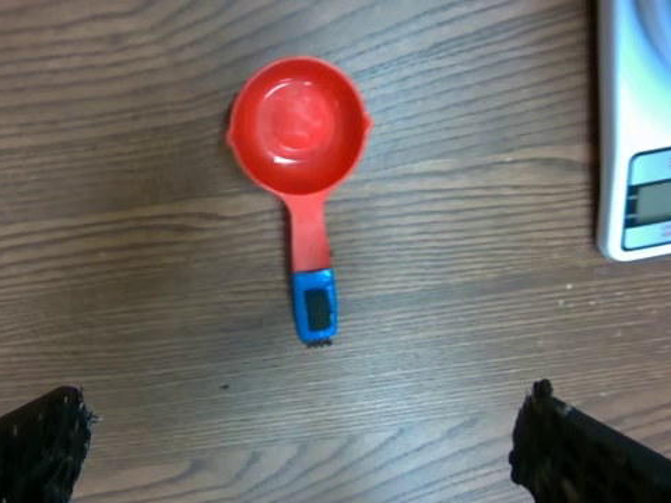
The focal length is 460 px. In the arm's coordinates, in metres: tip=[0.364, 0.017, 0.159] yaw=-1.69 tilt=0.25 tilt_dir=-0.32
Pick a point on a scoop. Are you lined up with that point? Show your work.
Scoop: pixel (308, 229)
Where the gripper would land: (293, 259)
Gap right in the picture ≈ 0.008 m
Gap up in the picture ≈ 0.016 m
Picture right, in the arm's axes = (cos(yaw), sin(yaw)) = (cos(-1.69), sin(-1.69)) = (-0.119, -0.993)
Picture up, in the arm's axes = (-sin(yaw), cos(yaw)) = (0.993, -0.119)
Move = gap right * picture right + gap up * picture up = 0.008 * (-0.119, -0.993) + 0.016 * (0.993, -0.119) = (0.015, -0.010) m
Goal = tip + move = (0.364, 0.017) + (0.015, -0.010) = (0.379, 0.007) m
Length of the move = sqrt(0.015^2 + (-0.010)^2) = 0.018 m
Lined up (within 0.02 m)? 0.018 < 0.02, so yes
